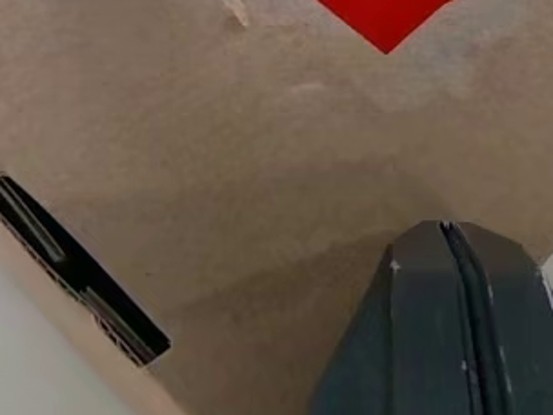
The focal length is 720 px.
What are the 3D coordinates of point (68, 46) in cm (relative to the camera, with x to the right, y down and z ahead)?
(-3.0, -2.4, 11.1)

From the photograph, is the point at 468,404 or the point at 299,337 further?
the point at 299,337

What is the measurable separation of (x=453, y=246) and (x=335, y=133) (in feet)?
0.093

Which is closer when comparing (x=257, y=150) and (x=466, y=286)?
(x=466, y=286)

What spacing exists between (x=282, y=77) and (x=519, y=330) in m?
0.059

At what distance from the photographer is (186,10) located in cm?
11.5

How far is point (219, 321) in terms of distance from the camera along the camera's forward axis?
9.1cm

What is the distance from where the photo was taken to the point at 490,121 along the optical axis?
10.8 cm

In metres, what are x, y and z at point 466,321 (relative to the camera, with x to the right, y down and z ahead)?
(0.018, 0.011, 0.067)

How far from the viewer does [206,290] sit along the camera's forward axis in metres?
0.093

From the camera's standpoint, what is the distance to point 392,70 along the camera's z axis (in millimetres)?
111

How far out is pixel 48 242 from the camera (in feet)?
0.316

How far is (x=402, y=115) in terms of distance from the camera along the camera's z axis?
0.353 ft

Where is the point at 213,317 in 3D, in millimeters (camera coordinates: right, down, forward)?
(-7, 14, 91)

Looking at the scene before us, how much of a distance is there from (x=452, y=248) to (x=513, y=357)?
2.5 centimetres

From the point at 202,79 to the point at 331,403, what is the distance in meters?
0.060

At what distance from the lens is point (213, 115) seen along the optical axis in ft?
0.349

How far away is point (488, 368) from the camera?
62mm

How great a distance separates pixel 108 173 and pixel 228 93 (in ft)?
0.069

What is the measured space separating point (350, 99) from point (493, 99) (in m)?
0.023

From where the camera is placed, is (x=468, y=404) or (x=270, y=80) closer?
(x=468, y=404)
